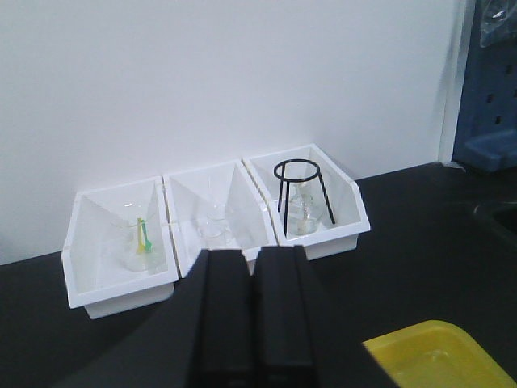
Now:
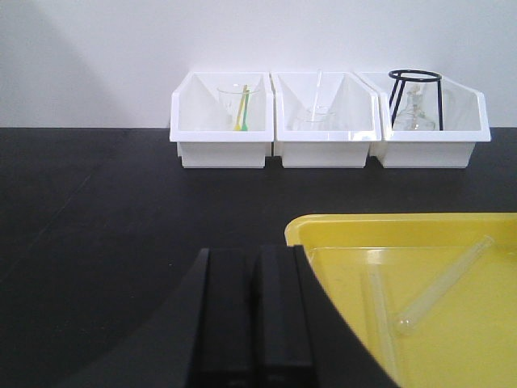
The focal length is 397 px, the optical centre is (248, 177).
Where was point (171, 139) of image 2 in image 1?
[70, 303]
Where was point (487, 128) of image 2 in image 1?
[365, 217]
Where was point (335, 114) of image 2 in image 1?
[234, 203]
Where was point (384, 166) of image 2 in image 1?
hidden
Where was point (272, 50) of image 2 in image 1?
[159, 155]
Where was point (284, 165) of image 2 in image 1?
hidden
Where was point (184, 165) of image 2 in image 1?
[92, 317]
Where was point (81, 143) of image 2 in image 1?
out of view
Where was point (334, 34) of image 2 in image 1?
[217, 130]
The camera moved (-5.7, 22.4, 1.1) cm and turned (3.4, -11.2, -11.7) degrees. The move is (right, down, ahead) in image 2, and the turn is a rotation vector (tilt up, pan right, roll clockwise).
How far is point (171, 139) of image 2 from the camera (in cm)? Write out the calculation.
Match in image 1: (70, 303)
Lens distortion: small
Corrected for the turn = (70, 303) rotated by (-3.4, 11.2, 11.7) degrees = (132, 290)
Shift in y = 290 - 139 = 151 px
Pixels from centre = 290 - 177 = 113 px
Depth = (focal length * move down - pixels from centre * move ahead) / shift = (397 * 22.4 - 113 * 1.1) / 151 = (8892.8 - 124.3) / 151 = 8768.5 / 151 = 58.1 cm
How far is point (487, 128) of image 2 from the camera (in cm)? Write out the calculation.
Match in image 1: (365, 217)
Lens distortion: small
Corrected for the turn = (365, 217) rotated by (-3.4, 11.2, 11.7) degrees = (442, 279)
Shift in y = 279 - 128 = 151 px
Pixels from centre = 279 - 177 = 102 px
Depth = (focal length * move down - pixels from centre * move ahead) / shift = (397 * 22.4 - 102 * 1.1) / 151 = (8892.8 - 112.2) / 151 = 8780.6 / 151 = 58.1 cm
